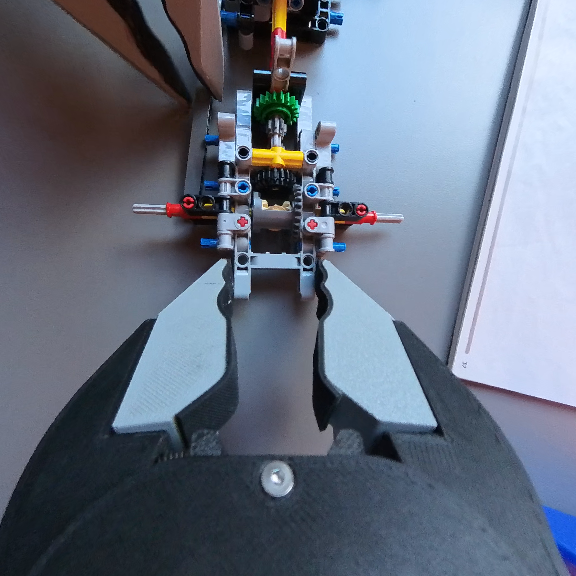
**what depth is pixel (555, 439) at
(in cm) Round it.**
16 cm

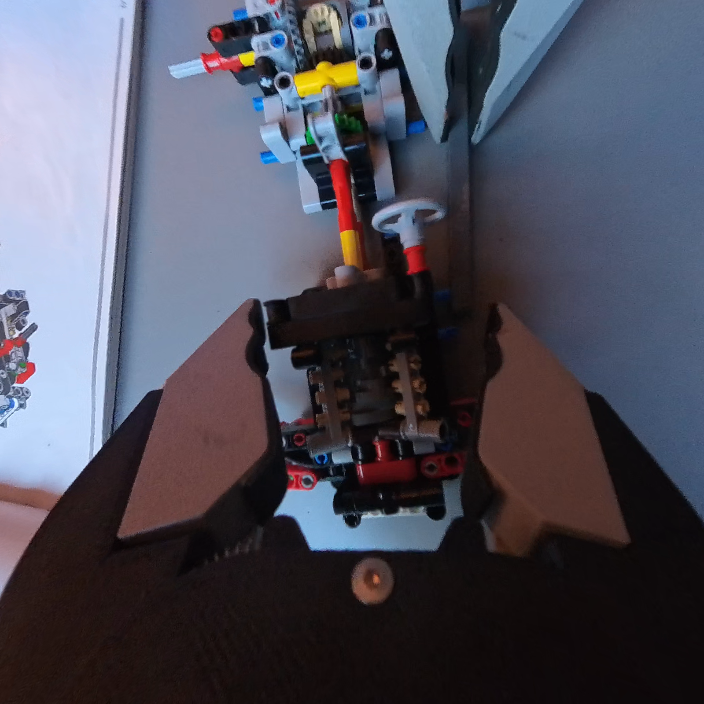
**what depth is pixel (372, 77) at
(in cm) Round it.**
13 cm

